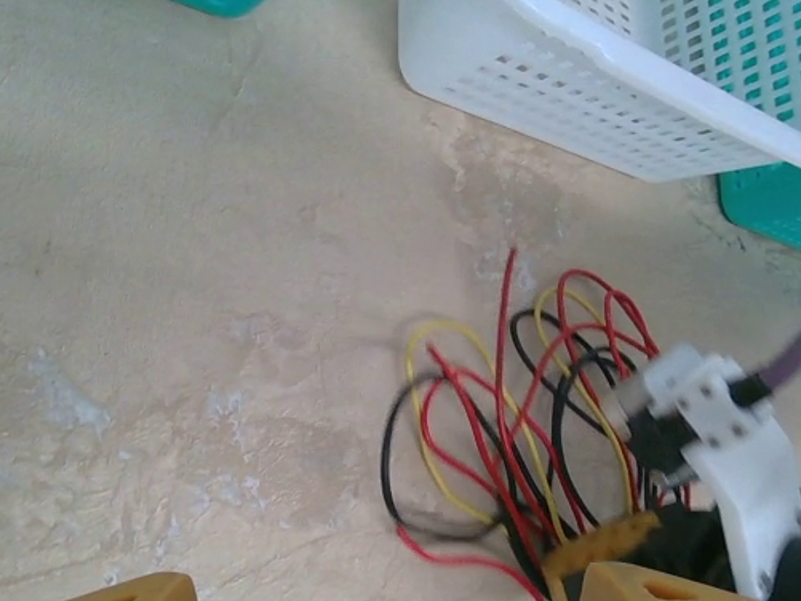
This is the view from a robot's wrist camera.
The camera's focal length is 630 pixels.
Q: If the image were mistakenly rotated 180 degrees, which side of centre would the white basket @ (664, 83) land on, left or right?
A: left
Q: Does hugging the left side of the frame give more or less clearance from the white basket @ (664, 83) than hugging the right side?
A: more
